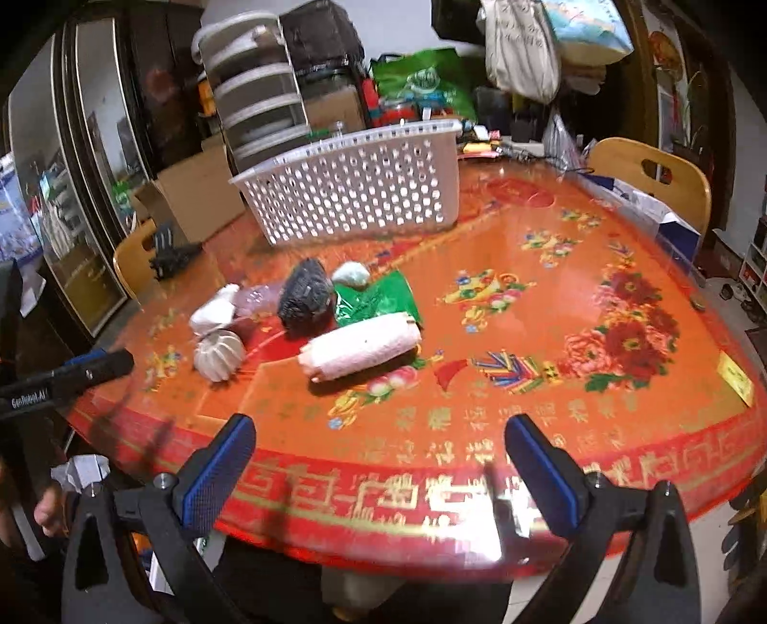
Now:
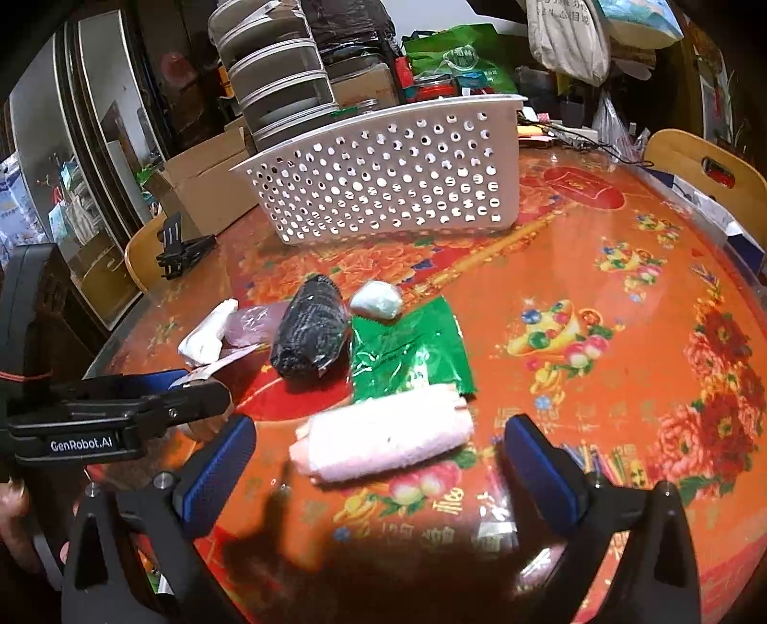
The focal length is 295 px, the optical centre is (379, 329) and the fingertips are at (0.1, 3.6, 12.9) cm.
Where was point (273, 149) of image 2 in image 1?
[265, 166]
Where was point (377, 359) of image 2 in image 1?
[353, 309]
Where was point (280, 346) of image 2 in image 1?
[286, 301]
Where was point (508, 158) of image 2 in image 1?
[449, 174]
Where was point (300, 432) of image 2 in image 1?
[304, 348]
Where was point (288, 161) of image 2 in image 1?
[280, 176]
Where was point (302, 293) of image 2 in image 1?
[298, 267]
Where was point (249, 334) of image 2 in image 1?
[252, 305]
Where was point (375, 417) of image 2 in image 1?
[358, 328]
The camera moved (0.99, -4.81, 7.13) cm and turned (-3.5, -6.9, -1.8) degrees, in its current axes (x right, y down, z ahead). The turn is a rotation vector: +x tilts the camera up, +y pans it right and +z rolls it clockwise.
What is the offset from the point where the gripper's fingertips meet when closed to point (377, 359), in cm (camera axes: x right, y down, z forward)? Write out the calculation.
Same point in image 1: (353, 309)
Lens distortion: small
Without the rotation = (353, 309) rotated by (3.5, 6.9, 1.8) degrees = (389, 291)
Shift in y = 291 - 359 = -68 px
Pixels from centre = 291 - 329 = -38 px
Depth = (focal length · move down - pixels from centre · move ahead) / shift = (295 · (-4.81) - (-38) · 7.13) / (-68) = (-1418.95 - (-270.94)) / (-68) = -1148.01 / (-68) = 16.9 cm
Right of the camera = (x - centre x) · depth / focal length = (377 - 379) · 16.9 / 295 = -0.1 cm
Down from the camera = (y - centre y) · depth / focal length = (359 - 329) · 16.9 / 295 = 1.7 cm
Offset = (right, down, depth) - fingertips = (-0.1, 1.7, 16.9) - (0.1, 3.6, 12.9) = (-0.2, -1.9, 4.0) cm
Between the fingers? no
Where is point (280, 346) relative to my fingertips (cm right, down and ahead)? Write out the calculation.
Same point in image 1: (286, 301)
Lens distortion: small
Without the rotation = (286, 301) rotated by (3.5, 6.9, 1.8) degrees = (324, 281)
Shift in y = 281 - 346 = -65 px
Pixels from centre = 281 - 329 = -48 px
Depth = (focal length · move down - pixels from centre · move ahead) / shift = (295 · (-4.81) - (-48) · 7.13) / (-65) = (-1418.95 - (-342.24)) / (-65) = -1076.71 / (-65) = 16.6 cm
Right of the camera ≈ -5.8 cm
Down from the camera ≈ 1.0 cm
Offset = (right, down, depth) - fingertips = (-5.8, 1.0, 16.6) - (0.1, 3.6, 12.9) = (-5.9, -2.6, 3.7) cm
Between the fingers? no
